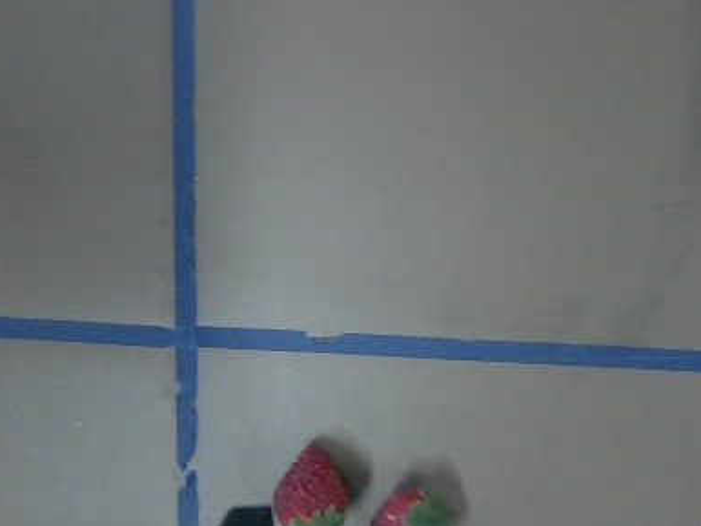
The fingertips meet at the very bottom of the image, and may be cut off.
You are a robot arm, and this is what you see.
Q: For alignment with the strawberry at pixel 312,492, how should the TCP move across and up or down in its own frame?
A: left: 7.9 cm and down: 8.0 cm
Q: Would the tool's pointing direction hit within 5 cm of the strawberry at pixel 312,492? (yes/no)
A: no
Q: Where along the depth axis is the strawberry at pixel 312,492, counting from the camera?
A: about 36.1 cm
